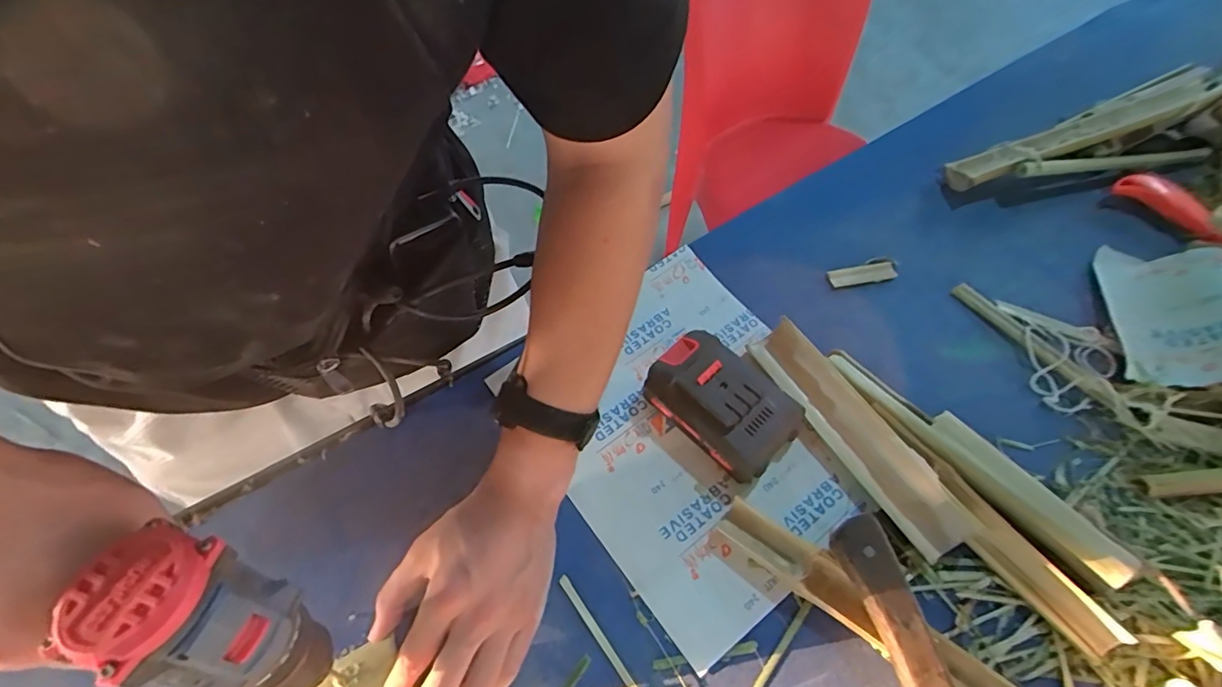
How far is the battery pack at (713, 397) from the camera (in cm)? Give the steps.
Endpoints: (664, 352), (779, 455)
Real span ≈ 12.3 cm
Span in the image = √((779 − 664)² + (455 − 352)²) = 154 px
Focal length ≈ 540 px
Distance = focal length × real span ÷ span in the image = 540 × 12.3 ÷ 154 = 43.1 cm
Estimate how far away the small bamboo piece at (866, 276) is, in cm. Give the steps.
Endpoints: (827, 280), (895, 270)
Real span ≈ 6.4 cm
Span in the image = √((895 − 827)² + (280 − 270)²) = 69 px
Distance = focal length × real span ÷ span in the image = 540 × 6.4 ÷ 69 = 50.1 cm
